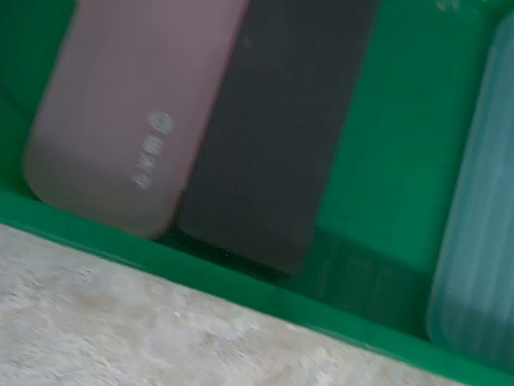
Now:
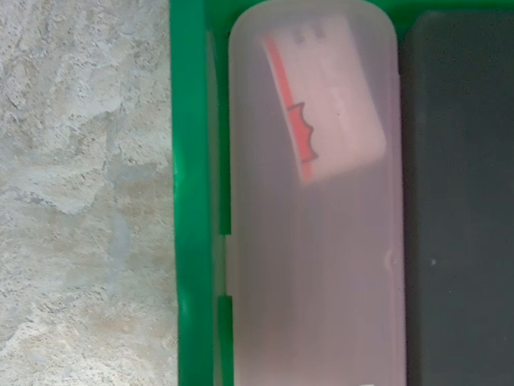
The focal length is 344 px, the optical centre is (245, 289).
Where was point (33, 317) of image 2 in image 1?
[13, 291]
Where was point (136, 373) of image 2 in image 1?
[110, 348]
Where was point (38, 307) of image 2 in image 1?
[19, 282]
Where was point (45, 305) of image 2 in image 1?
[26, 281]
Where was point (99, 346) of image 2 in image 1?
[77, 322]
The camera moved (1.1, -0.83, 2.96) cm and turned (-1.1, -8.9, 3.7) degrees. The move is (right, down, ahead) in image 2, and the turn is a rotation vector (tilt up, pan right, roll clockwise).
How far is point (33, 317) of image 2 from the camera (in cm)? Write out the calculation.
Same point in image 1: (13, 291)
Lens distortion: small
With the camera's turn undone = (13, 291) rotated by (1.1, 8.9, -3.7) degrees = (84, 297)
Disparity in x = 84 - 33 = 51 px
Pixels from centre = 84 - 245 = -161 px
Depth = (focal length × move right - pixels from centre × move ahead) / disparity = (344 × 1.1 - (-161) × 2.96) / 51 = (378.4 - (-476.56)) / 51 = 854.96 / 51 = 16.8 cm
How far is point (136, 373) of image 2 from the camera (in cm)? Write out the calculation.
Same point in image 1: (110, 348)
Lens distortion: small, but non-square pixels can throw off triangulation
Estimated depth ≈ 16.7 cm
